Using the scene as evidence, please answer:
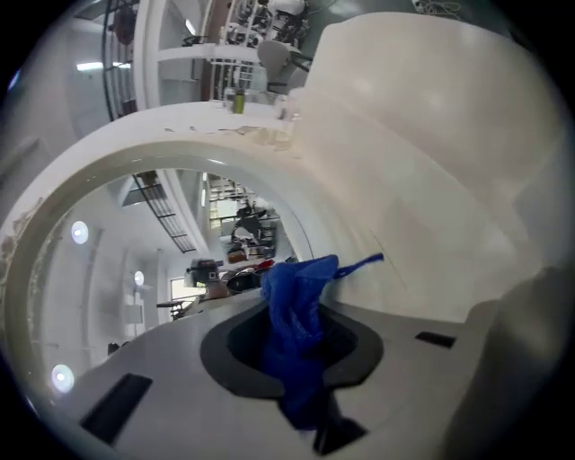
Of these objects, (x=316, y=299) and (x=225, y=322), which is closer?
(x=225, y=322)

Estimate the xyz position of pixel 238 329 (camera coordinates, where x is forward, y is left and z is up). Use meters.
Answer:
(0.063, 0.027, -0.055)

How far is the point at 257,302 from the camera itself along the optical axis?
89 millimetres

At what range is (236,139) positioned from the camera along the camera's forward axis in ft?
0.766

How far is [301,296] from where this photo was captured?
0.299 feet

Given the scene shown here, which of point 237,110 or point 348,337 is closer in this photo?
point 348,337

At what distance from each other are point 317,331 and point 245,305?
0.051m

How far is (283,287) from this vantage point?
0.091 meters

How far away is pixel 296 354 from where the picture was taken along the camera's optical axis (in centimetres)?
6.6

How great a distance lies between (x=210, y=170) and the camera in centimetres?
22.0

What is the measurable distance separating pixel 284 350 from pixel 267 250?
3.714 metres

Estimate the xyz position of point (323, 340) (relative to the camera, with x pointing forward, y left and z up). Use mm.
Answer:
(73, -24, -72)

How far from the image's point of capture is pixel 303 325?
3.12 inches

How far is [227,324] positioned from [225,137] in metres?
0.301

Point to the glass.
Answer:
(125,269)

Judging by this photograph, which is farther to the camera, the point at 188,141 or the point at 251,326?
the point at 188,141

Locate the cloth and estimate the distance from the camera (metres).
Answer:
[292,292], 0.093 metres

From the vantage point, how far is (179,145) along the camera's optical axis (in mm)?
182

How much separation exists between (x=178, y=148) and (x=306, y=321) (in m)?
0.311
